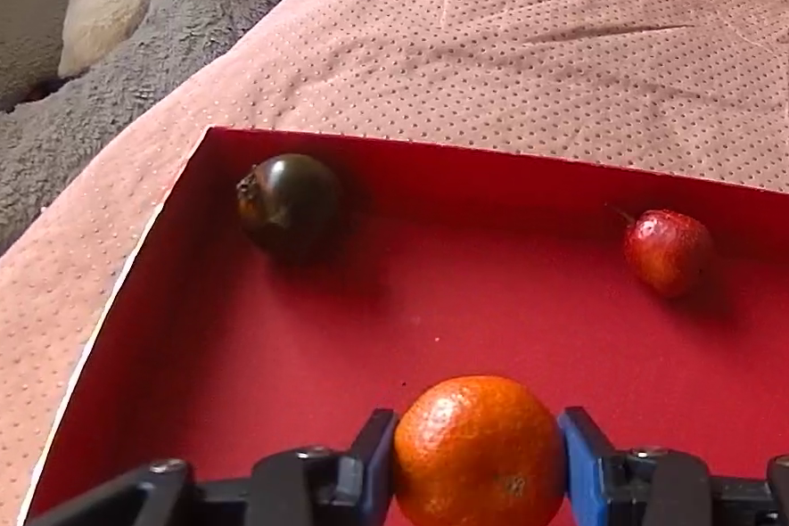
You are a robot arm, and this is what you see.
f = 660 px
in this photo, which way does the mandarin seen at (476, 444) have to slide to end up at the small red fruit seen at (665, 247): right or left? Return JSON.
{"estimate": "right"}

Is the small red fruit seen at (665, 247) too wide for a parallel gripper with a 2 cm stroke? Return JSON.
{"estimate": true}

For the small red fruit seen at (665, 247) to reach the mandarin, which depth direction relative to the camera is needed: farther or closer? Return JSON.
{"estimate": "closer"}

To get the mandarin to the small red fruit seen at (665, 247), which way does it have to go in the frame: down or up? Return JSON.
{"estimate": "up"}

